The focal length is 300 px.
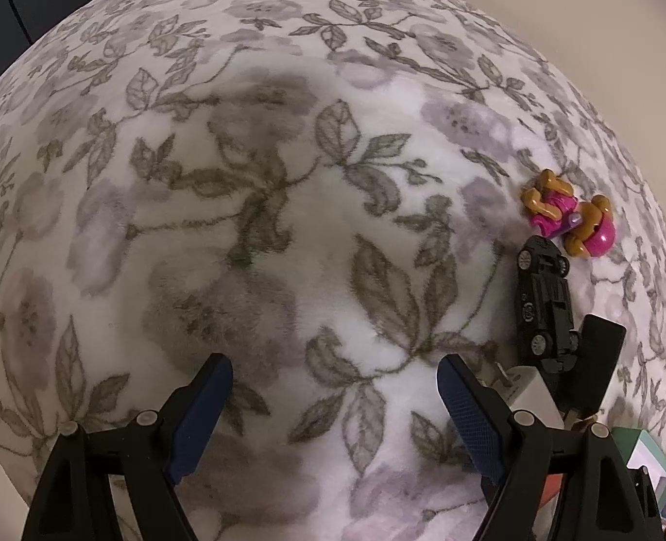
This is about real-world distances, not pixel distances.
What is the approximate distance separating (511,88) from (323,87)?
0.19 m

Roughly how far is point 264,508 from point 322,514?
0.03 meters

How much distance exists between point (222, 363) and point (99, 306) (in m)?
0.08

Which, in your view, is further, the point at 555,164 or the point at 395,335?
the point at 555,164

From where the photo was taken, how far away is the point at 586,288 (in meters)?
0.16

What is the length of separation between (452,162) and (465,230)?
4.5cm

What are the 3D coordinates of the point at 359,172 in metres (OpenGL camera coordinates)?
(0.014, 0.051, -0.150)

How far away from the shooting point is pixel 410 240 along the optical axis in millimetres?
144

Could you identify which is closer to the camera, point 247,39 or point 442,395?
point 442,395

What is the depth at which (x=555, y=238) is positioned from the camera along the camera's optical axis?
163mm

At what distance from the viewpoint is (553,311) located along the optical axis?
0.12 metres

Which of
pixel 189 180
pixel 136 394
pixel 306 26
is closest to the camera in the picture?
pixel 136 394

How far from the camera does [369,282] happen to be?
13.6cm

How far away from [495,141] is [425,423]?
0.18 m

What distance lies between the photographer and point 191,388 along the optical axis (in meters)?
0.08

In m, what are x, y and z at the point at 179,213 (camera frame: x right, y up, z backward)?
(-0.075, 0.028, -0.131)

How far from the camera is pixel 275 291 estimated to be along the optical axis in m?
0.13

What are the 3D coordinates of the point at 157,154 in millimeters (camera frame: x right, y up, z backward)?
(-98, 65, -137)

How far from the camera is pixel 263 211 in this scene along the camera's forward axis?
0.14 m

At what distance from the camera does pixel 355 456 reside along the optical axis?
114mm

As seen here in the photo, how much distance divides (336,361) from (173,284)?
3.21 inches

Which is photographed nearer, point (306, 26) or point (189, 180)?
point (189, 180)

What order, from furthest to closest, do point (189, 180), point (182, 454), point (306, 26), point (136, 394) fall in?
point (306, 26) > point (189, 180) > point (136, 394) > point (182, 454)
